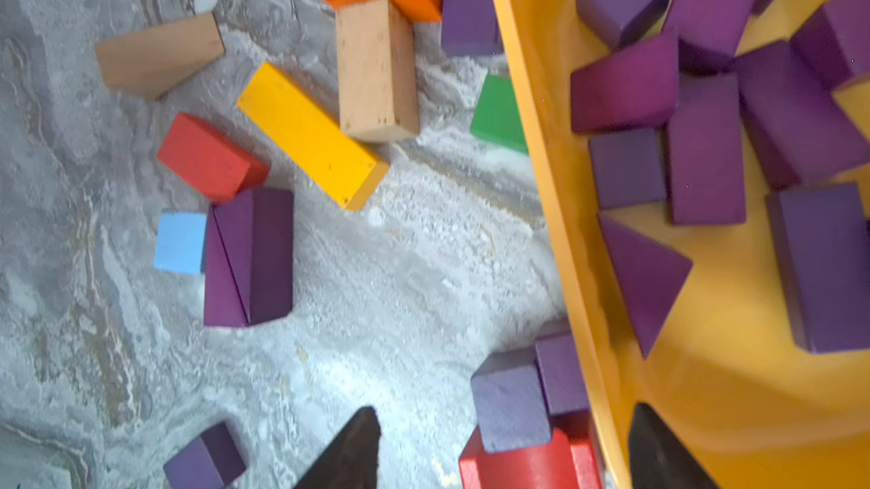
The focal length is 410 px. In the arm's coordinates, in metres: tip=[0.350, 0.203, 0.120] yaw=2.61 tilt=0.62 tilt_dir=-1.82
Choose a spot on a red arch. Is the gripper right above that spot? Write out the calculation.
Red arch: pixel (531, 475)
Where the gripper would land: (536, 351)
Gap right in the image ≈ -0.003 m
Gap up in the image ≈ -0.052 m
Image right, in the arm's axes = (cos(yaw), sin(yaw)) = (cos(2.61), sin(2.61)) = (-0.862, 0.507)
Image up, in the arm's axes = (-sin(yaw), cos(yaw)) = (-0.507, -0.862)
Move = gap right × image right + gap up × image up = -0.003 × (-0.862, 0.507) + (-0.052) × (-0.507, -0.862) = (0.029, 0.043) m
New position = tip + move = (0.350, 0.203) + (0.029, 0.043) = (0.379, 0.246) m
Distance to move = √(0.029² + 0.043²) = 0.052 m
Lined up (within 0.02 m)? 0.052 ≥ 0.02, so no
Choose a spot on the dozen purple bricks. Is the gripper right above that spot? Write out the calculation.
Dozen purple bricks: pixel (703, 147)
Where the gripper would land: (536, 351)
Gap right in the image ≈ 0.070 m
Gap up in the image ≈ 0.078 m
Image right, in the arm's axes = (cos(yaw), sin(yaw)) = (cos(2.61), sin(2.61)) = (-0.862, 0.507)
Image up, in the arm's axes = (-sin(yaw), cos(yaw)) = (-0.507, -0.862)
Move = gap right × image right + gap up × image up = 0.070 × (-0.862, 0.507) + 0.078 × (-0.507, -0.862) = (-0.100, -0.032) m
New position = tip + move = (0.350, 0.203) + (-0.100, -0.032) = (0.250, 0.171) m
Distance to move = √((-0.100)² + (-0.032)²) = 0.105 m
Lined up (within 0.02 m)? 0.105 ≥ 0.02, so no
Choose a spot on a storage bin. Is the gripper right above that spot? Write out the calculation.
Storage bin: pixel (735, 406)
Where the gripper would land: (536, 351)
Gap right in the image ≈ 0.083 m
Gap up in the image ≈ -0.023 m
Image right, in the arm's axes = (cos(yaw), sin(yaw)) = (cos(2.61), sin(2.61)) = (-0.862, 0.507)
Image up, in the arm's axes = (-sin(yaw), cos(yaw)) = (-0.507, -0.862)
Move = gap right × image right + gap up × image up = 0.083 × (-0.862, 0.507) + (-0.023) × (-0.507, -0.862) = (-0.060, 0.062) m
New position = tip + move = (0.350, 0.203) + (-0.060, 0.062) = (0.290, 0.265) m
Distance to move = √((-0.060)² + 0.062²) = 0.086 m
Lined up (within 0.02 m)? 0.086 ≥ 0.02, so no
